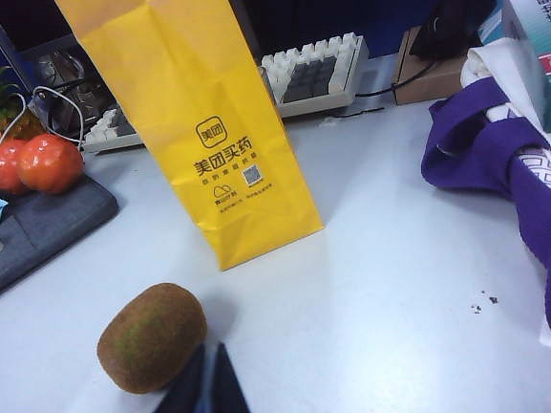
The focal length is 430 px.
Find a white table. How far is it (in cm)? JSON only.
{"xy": [370, 290], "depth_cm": 29.3}
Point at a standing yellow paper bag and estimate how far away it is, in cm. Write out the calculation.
Location: (199, 107)
Opposite edges: (128, 119), (247, 44)
Size in pixels = √((247 − 128)² + (119 − 44)²) = 141 px
Physical size ≈ 9.4 cm
Distance = focal length × physical size ÷ size in pixels = 430 × 9.4 ÷ 141 = 28.7 cm
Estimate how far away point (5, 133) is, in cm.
63.2
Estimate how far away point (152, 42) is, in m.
0.275
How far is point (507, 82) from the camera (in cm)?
31.6
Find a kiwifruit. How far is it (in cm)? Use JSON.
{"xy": [151, 336], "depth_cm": 26.5}
